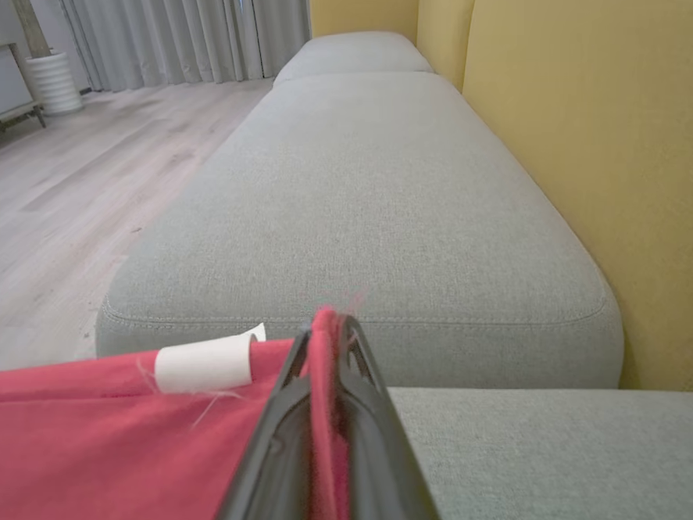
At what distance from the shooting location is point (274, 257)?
398 millimetres

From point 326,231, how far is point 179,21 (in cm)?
338.7

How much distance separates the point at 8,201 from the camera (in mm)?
1458

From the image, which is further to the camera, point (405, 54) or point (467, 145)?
point (405, 54)

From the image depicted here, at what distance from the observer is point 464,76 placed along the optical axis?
124.9 cm

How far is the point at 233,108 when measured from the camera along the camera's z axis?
2455 millimetres

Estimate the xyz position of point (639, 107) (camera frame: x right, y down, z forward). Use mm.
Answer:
(294, -152, 407)

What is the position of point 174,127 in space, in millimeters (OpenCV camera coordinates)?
(-960, -740, 2164)

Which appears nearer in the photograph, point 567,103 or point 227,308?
point 227,308

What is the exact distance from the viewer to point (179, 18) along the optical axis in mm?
2992

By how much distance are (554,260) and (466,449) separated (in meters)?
0.25

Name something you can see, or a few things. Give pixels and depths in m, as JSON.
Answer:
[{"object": "yellow backrest", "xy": [644, 181], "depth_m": 0.391}]

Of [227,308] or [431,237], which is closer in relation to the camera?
[227,308]

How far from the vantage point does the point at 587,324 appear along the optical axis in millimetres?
355

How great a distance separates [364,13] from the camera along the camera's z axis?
7.167ft

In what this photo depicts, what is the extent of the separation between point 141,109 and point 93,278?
201.4cm

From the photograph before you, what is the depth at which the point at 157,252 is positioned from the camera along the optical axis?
0.43 metres

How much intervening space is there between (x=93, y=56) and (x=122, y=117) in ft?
3.91
